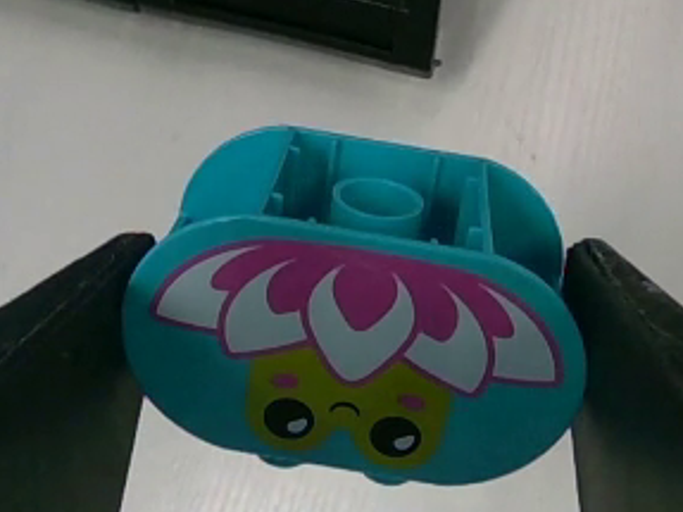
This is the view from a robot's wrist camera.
> Tell me the distance from the viewpoint to the spot at pixel [5, 256]. (Unit: centimetres) Format: JSON
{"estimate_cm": 37}
> is the spot at pixel [115, 132] behind the spot at pixel [498, 310] depth-wise
Format: JSON
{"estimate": true}
> I'm checking: the spot at pixel [677, 365] further than 20 cm from the camera? Format: JSON
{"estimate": false}
> What is the depth value of the spot at pixel [32, 379], in centimetres? Format: JSON
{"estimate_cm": 10}
> Find the depth of the spot at pixel [74, 222]. (Unit: centimetres) Format: JSON
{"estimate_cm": 37}
> How far from the camera would you say the spot at pixel [624, 427] is, in centimetres? Format: JSON
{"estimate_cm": 11}
